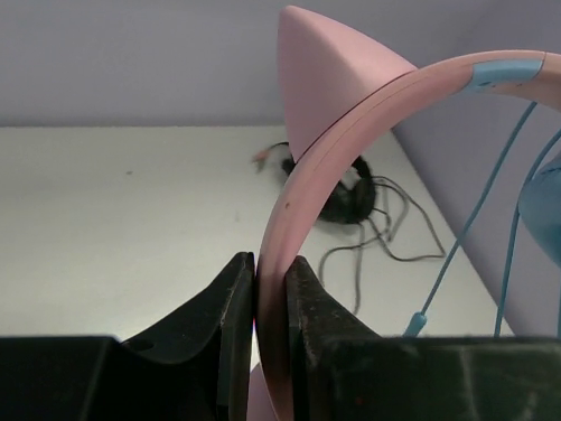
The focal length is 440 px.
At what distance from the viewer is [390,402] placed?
31mm

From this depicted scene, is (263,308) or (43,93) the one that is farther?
(43,93)

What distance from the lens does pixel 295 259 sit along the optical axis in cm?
13.4

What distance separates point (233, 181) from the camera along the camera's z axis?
2.375 ft

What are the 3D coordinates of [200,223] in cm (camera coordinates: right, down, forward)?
(-11.8, 1.9, 65.5)

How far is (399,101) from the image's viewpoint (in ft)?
0.422

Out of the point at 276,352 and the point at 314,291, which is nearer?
the point at 314,291

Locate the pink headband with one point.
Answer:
(375, 108)

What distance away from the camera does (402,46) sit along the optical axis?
80.0 centimetres

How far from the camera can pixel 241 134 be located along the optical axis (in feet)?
2.606

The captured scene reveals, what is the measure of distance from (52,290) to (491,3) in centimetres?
84.5

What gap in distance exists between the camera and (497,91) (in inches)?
5.62

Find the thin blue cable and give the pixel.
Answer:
(470, 222)

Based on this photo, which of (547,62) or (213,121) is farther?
(213,121)

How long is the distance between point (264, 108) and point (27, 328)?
517 millimetres

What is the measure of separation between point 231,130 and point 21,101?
326mm

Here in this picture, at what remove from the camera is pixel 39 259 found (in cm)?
53.2

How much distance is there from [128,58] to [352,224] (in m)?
0.445

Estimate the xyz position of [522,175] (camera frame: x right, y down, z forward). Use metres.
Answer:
(0.431, -0.063, 0.768)
